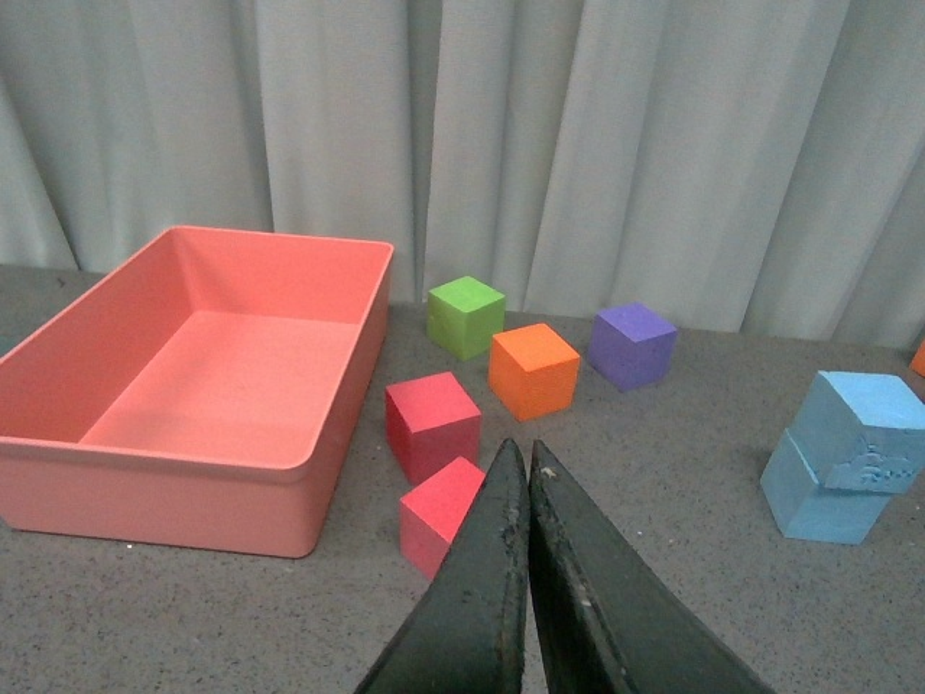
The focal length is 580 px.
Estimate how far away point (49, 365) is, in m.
0.442
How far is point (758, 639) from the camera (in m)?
0.371
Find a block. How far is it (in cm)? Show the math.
Position in the image: (531, 365)
Opposite edges: (523, 327), (545, 414)
Apparent size = sqrt((545 - 523)^2 + (414 - 327)^2) = 90 px
Real size ≈ 8.5 cm
Distance from the camera = focal length * real size / apparent size = 580 * 8.5 / 90 = 54.8 cm
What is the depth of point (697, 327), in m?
0.701
